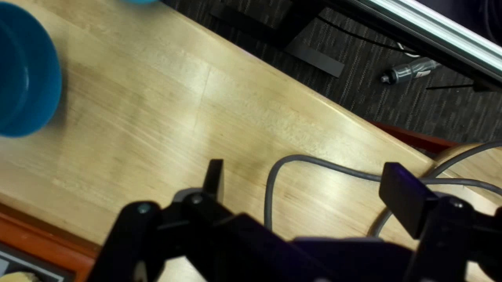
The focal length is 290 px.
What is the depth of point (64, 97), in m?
0.245
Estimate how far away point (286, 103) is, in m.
0.260
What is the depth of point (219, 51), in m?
0.249
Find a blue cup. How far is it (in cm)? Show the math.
Position in the image: (48, 78)
Edges: (30, 14), (30, 133)
Size in the image = 133 - 14 = 119 px
True size ≈ 8.5 cm
Depth = focal length * true size / size in the image = 290 * 8.5 / 119 = 20.7 cm
